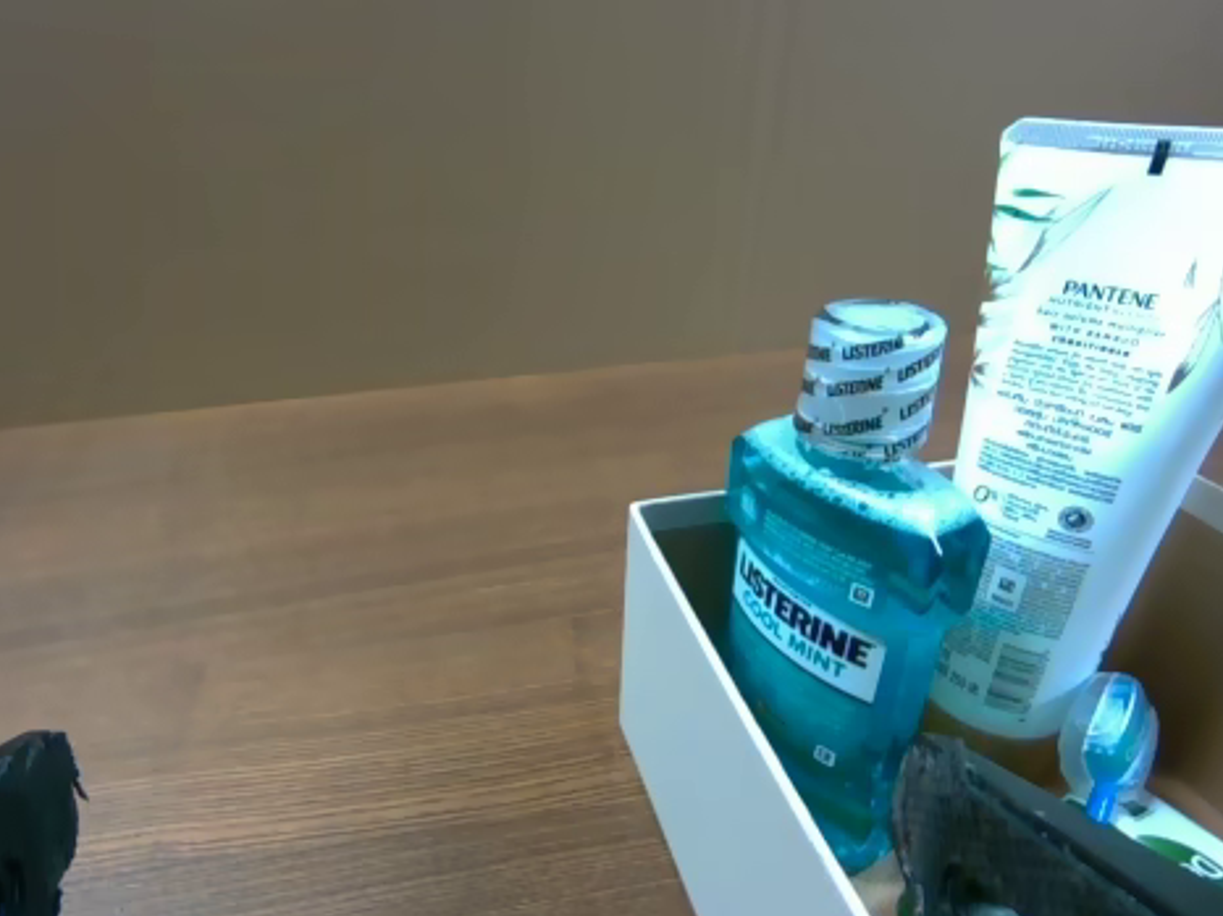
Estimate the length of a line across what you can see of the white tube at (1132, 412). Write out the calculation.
Actual size ≈ 15.8 cm
Opposite edges: (1095, 670), (1174, 130)
Size in the image = √((1174 - 1095)² + (670 - 130)²) = 546 px
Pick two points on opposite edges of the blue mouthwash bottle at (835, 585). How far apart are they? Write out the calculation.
Actual size ≈ 7.1 cm
Opposite edges: (732, 582), (974, 590)
Size in the image = √((974 - 732)² + (590 - 582)²) = 242 px
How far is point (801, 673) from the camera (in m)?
0.250
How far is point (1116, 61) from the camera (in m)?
0.578
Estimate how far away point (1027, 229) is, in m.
0.236
